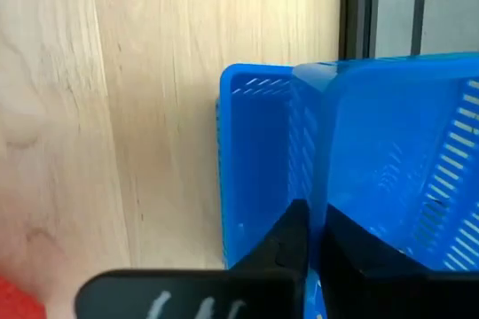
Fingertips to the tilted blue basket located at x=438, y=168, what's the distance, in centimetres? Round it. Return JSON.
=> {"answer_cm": 10}
